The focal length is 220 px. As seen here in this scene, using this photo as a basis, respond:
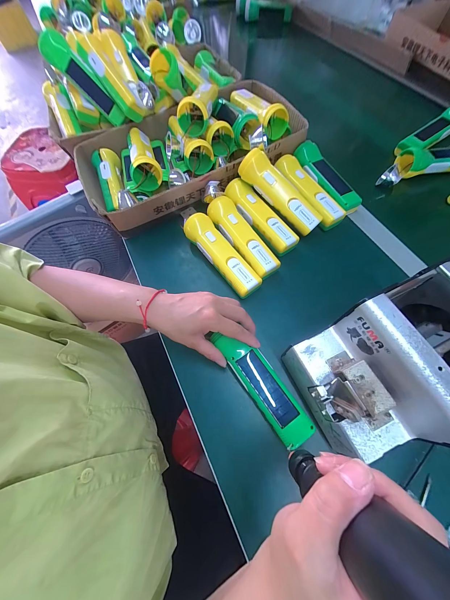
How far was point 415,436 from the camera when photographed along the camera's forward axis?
20.3 centimetres

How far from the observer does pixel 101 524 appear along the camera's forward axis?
0.179 m

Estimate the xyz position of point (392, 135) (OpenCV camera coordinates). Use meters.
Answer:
(0.579, -0.569, 0.766)

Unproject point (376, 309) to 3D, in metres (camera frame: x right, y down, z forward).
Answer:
(0.131, 0.008, 0.191)

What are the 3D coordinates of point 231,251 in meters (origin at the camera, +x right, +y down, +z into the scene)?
(0.011, -0.079, 0.360)

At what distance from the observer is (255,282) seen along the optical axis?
33.7 centimetres

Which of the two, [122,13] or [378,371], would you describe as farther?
[122,13]

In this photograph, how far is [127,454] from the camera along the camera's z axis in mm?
229

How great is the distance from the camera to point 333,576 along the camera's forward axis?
10.9 centimetres

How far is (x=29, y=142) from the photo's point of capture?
0.940 meters

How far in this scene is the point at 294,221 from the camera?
380mm

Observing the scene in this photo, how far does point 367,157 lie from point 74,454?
1.230 metres

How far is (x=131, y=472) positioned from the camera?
222 millimetres

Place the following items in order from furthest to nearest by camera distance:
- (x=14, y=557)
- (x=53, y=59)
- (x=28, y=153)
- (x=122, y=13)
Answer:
(x=28, y=153), (x=122, y=13), (x=53, y=59), (x=14, y=557)

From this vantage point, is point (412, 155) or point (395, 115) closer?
point (412, 155)

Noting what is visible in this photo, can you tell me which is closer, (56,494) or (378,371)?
(56,494)

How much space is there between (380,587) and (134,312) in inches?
10.48

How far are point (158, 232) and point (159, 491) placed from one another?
389mm

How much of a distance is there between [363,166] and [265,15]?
0.648 m

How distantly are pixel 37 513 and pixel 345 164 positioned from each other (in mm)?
1345

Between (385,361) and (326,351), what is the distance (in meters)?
0.054

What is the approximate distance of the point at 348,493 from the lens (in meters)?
0.116

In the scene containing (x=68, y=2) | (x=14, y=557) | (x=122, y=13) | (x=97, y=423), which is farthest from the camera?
(x=68, y=2)
